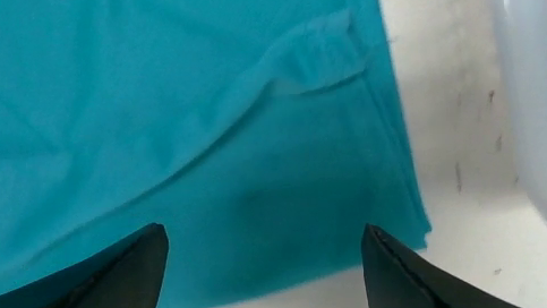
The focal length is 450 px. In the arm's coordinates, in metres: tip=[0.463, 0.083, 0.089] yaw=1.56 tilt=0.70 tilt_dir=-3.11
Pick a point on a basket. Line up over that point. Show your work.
Basket: pixel (531, 80)
Spot straight below the gripper: (275, 192)
Error right in the picture ≈ 0.069 m
Error up in the picture ≈ 0.050 m
Picture right, in the arm's axes = (cos(yaw), sin(yaw)) = (cos(1.56), sin(1.56)) = (0.011, 1.000)
Picture up, in the arm's axes = (-sin(yaw), cos(yaw)) = (-1.000, 0.011)
Move = error right × picture right + error up × picture up = 0.069 × (0.011, 1.000) + 0.050 × (-1.000, 0.011) = (-0.049, 0.070) m
Goal = tip + move = (0.463, 0.083) + (-0.049, 0.070) = (0.414, 0.153) m
Length of the move = √((-0.049)² + 0.070²) = 0.085 m
Lined up before the move (within 0.02 m)? 0.085 ≥ 0.02, so no
